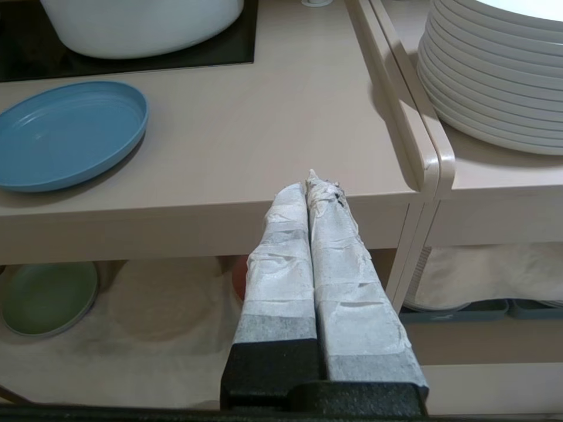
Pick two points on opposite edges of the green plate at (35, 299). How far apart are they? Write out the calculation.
True size ≈ 20.0 cm
Edges: (1, 301), (96, 297)
Size in the image = sqrt((96 - 1)^2 + (301 - 297)^2) = 95 px
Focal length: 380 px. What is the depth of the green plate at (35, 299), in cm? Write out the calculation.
Depth = focal length * true size / size in the image = 380 * 20.0 / 95 = 80.0 cm
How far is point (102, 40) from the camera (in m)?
0.538
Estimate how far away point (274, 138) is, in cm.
41.5
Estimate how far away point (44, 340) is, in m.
0.738
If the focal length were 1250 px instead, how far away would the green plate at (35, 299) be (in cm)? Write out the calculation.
Depth = focal length * true size / size in the image = 1250 * 20.0 / 95 = 263.2 cm
